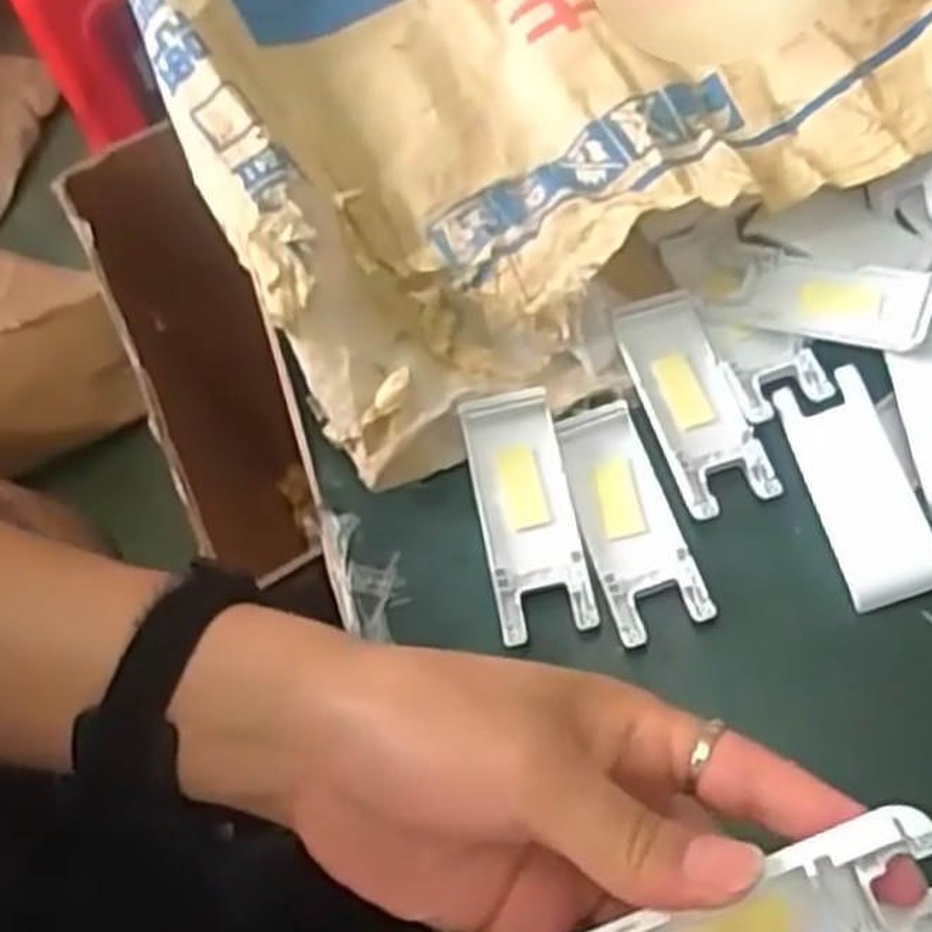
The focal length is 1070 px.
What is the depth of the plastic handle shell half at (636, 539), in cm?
44.5
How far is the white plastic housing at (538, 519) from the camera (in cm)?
43.9
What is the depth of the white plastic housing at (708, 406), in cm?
46.3
